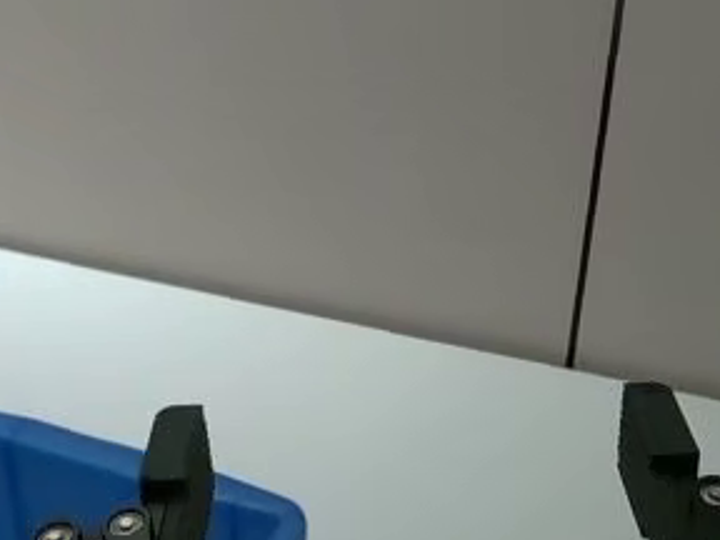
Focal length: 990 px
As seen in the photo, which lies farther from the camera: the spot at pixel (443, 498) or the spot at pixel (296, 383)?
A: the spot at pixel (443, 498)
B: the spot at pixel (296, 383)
B

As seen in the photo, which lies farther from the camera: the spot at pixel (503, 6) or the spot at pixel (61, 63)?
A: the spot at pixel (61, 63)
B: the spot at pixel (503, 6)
A

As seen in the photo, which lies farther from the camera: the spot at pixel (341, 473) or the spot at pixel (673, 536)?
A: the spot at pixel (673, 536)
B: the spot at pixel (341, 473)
B

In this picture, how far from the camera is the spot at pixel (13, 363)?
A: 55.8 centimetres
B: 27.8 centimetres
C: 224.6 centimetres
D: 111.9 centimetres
A

